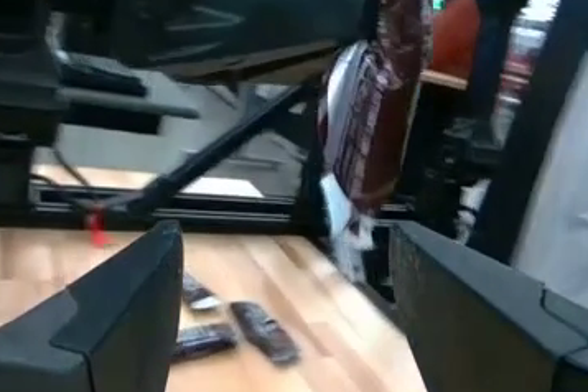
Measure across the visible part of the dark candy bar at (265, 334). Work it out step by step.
True size ≈ 7.5 cm
Edge pixels: (234, 303), (294, 363)
Size in the image = √((294 − 234)² + (363 − 303)²) = 85 px
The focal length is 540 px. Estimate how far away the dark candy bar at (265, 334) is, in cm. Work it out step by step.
Distance from the camera = focal length × true size ÷ size in the image = 540 × 7.5 ÷ 85 = 47.6 cm
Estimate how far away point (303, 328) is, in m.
0.488
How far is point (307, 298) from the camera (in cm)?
54.1
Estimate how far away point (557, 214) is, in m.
2.155
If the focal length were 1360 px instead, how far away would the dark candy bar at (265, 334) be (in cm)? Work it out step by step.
Distance from the camera = focal length × true size ÷ size in the image = 1360 × 7.5 ÷ 85 = 120.0 cm
